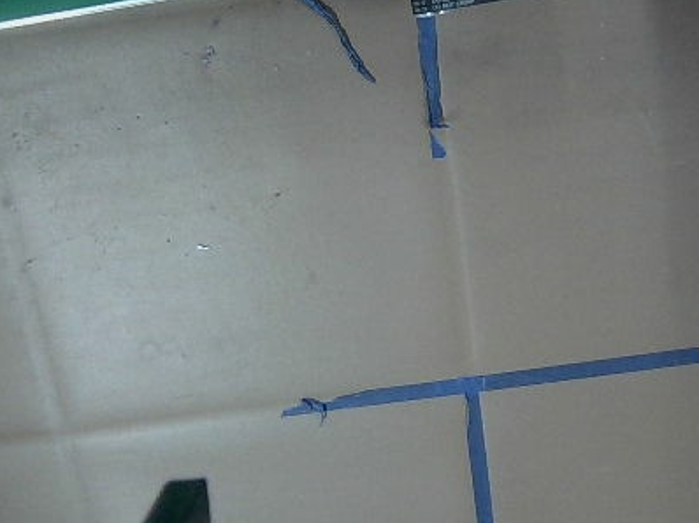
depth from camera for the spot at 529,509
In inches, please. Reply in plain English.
Looks like 20.2 in.
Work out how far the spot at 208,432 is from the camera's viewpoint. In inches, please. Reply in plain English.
Close to 20.0 in.
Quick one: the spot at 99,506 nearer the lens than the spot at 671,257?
no
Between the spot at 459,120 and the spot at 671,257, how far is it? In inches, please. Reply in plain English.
It comes to 5.7 in.
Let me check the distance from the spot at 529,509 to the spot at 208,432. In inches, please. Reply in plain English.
It comes to 8.0 in.
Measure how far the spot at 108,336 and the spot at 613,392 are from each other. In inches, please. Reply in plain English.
It comes to 11.8 in.
